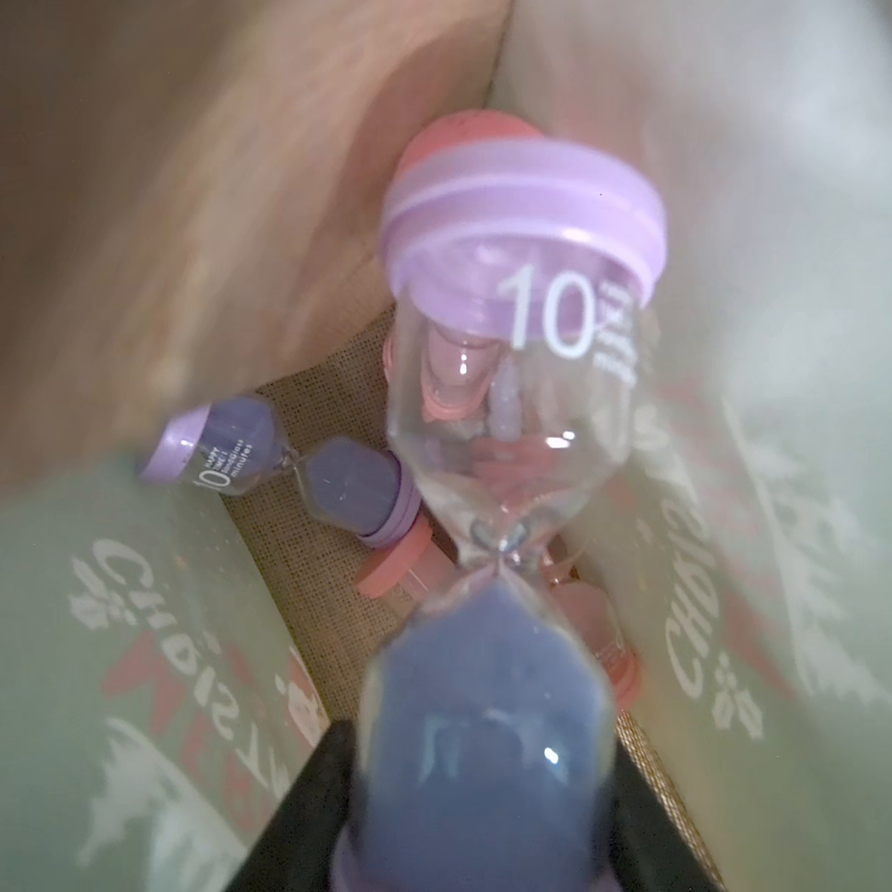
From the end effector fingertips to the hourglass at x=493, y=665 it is 0.034 m.
